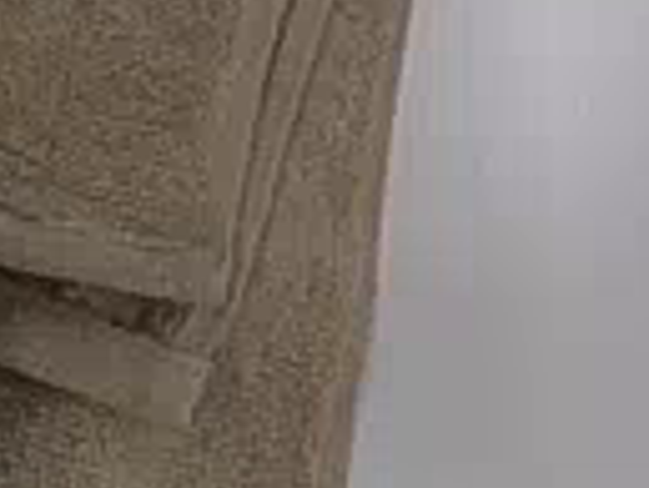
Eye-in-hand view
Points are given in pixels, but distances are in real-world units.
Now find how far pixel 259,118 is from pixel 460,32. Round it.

8 cm

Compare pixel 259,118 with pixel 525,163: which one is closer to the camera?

pixel 259,118

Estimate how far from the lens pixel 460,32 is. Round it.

31 cm

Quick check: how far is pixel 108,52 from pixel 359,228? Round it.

7 cm

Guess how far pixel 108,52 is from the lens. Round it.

24 cm

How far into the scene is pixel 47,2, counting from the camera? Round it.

24 cm

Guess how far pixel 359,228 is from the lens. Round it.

26 cm

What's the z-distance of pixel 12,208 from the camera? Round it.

22 cm

